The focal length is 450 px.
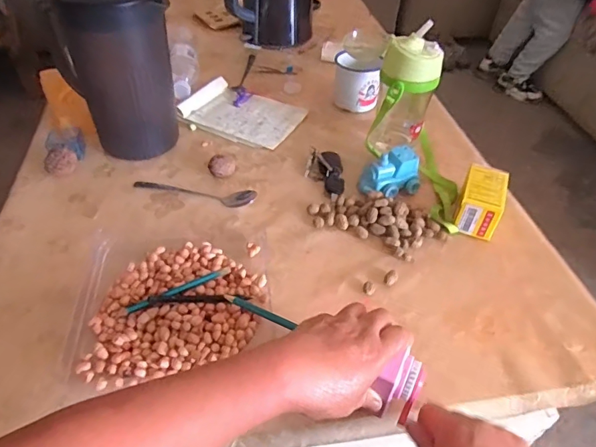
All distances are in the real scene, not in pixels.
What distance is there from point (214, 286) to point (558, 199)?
4.253 feet

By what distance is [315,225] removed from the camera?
0.589 metres

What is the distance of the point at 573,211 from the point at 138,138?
50.32 inches

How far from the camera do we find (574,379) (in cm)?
44.1

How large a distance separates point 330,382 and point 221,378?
78 mm

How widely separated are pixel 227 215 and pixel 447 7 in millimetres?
1836

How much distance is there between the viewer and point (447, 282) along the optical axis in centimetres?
52.8

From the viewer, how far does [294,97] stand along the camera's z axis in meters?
0.831

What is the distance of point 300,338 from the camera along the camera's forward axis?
341 millimetres

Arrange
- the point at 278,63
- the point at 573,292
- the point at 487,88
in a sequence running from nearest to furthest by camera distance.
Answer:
the point at 573,292 → the point at 278,63 → the point at 487,88

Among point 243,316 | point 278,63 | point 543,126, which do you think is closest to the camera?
point 243,316

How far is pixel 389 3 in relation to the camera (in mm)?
1978

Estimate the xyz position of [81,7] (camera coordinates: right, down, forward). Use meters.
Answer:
(-0.247, -0.246, 0.529)

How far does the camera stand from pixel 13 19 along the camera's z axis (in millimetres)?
1628

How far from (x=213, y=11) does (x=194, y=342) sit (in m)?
0.943

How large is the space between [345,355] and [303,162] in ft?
1.344

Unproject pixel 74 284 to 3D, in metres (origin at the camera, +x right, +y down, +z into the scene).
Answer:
(-0.253, 0.070, 0.507)

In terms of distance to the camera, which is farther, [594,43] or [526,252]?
[594,43]

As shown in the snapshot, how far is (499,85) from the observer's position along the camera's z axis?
1.853m

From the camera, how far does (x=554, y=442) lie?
0.851m

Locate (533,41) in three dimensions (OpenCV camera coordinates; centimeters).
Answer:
(86.2, -66.1, 171.4)

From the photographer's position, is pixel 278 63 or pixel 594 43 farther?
pixel 594 43

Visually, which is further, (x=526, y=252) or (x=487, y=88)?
(x=487, y=88)
